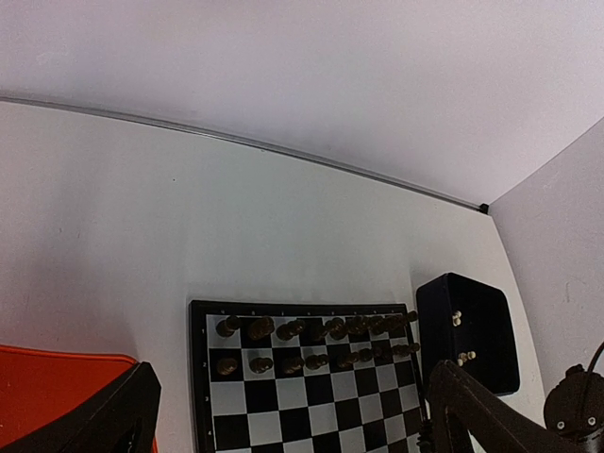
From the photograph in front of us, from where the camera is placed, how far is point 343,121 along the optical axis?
47.1 centimetres

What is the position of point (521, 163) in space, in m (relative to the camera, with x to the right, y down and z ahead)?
(0.531, -0.134, 0.611)

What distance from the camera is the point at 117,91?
36.4 cm

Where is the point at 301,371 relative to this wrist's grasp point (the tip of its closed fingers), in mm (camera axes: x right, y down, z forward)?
(9, 98, 207)

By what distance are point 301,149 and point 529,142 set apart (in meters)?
0.494

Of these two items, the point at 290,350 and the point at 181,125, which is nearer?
the point at 290,350

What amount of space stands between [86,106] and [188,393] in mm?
391

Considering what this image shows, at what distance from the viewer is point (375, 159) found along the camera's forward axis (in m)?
0.560

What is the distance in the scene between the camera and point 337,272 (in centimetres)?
40.6

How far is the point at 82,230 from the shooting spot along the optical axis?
282mm

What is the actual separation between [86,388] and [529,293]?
0.854 m

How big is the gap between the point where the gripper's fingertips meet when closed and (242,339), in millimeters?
213

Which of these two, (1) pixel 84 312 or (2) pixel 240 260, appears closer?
(1) pixel 84 312

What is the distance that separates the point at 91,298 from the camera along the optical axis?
0.256 m

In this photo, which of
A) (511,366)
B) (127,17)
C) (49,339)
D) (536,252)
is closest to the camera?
(49,339)

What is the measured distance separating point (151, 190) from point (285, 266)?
0.591 feet

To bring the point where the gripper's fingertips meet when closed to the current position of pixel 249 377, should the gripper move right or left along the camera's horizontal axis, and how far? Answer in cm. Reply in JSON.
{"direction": "left", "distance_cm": 4.0}

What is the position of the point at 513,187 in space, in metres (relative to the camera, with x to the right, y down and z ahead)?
(0.574, -0.089, 0.699)

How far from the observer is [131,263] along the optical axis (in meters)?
0.293

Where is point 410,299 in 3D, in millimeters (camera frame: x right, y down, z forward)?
(172, 115, 443)

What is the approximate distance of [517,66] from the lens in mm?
380

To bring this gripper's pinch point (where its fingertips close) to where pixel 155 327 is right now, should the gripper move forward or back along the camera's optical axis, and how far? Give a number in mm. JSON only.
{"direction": "forward", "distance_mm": 180}

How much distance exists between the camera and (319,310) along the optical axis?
347 millimetres

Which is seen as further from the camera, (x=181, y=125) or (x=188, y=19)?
(x=181, y=125)

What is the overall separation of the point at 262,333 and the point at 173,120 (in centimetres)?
31.9

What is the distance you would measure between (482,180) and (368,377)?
556 millimetres

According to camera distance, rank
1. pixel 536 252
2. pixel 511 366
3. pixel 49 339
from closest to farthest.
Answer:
pixel 49 339 → pixel 511 366 → pixel 536 252
